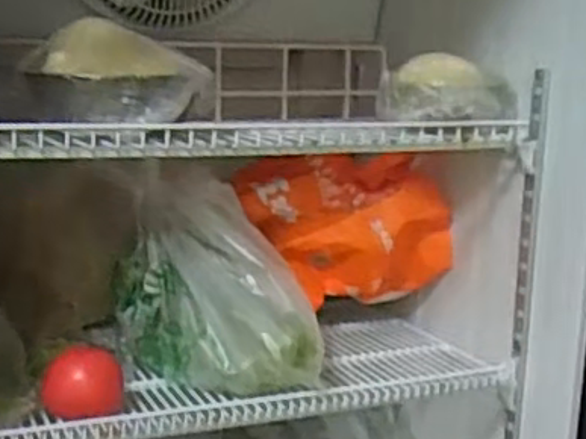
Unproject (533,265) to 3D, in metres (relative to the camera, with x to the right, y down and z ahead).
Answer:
(0.234, 0.046, 0.913)

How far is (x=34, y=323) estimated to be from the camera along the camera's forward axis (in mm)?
852

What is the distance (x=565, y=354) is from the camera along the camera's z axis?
0.877 metres

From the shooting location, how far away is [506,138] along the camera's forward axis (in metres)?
0.879

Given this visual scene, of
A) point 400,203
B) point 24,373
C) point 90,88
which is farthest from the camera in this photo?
point 400,203

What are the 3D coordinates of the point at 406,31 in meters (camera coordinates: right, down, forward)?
(0.135, -0.225, 1.126)

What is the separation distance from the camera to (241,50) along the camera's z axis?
3.280ft

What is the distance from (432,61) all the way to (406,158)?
7.54 inches

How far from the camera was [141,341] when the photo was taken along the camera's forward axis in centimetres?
86.1

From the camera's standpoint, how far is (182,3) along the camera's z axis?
98.1 cm

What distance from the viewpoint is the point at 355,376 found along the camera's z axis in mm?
897

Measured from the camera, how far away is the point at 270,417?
81.2 cm

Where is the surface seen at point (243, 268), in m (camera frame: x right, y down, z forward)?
(-0.046, 0.046, 0.845)

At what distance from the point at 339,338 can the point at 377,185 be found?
224mm

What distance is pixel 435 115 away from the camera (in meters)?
0.866

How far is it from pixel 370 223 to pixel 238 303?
0.751 feet

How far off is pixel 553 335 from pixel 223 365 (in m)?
0.320

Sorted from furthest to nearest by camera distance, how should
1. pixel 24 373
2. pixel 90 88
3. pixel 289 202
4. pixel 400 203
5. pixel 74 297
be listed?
1. pixel 289 202
2. pixel 400 203
3. pixel 74 297
4. pixel 24 373
5. pixel 90 88

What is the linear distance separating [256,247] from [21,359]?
24.0 cm

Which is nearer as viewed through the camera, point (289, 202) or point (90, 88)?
point (90, 88)

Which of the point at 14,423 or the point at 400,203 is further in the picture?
the point at 400,203

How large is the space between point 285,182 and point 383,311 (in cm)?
19.7

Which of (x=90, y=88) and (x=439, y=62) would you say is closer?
(x=90, y=88)
